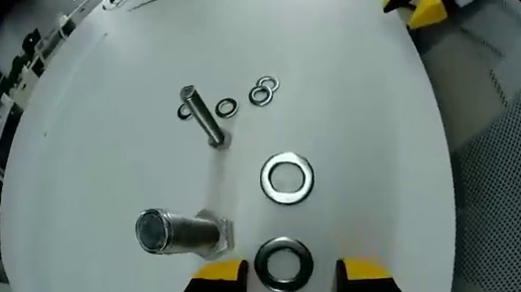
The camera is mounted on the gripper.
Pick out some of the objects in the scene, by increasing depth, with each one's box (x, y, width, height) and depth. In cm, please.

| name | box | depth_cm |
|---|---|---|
| metal bolt | [135, 209, 97, 50] | 10.4 |
| metal bolt | [180, 85, 50, 63] | 13.7 |
| metal washer | [260, 152, 55, 53] | 14.4 |
| metal washer | [177, 103, 16, 18] | 16.2 |
| metal washer | [256, 75, 24, 17] | 16.9 |

